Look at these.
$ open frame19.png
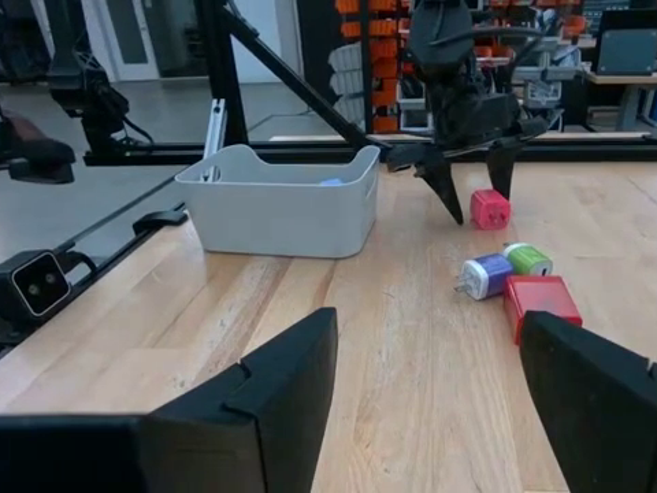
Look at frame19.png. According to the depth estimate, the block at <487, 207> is 49.9 centimeters from the camera.
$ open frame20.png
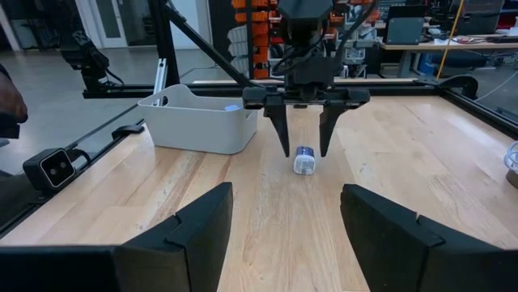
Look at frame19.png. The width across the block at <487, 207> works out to 4.6 centimeters.
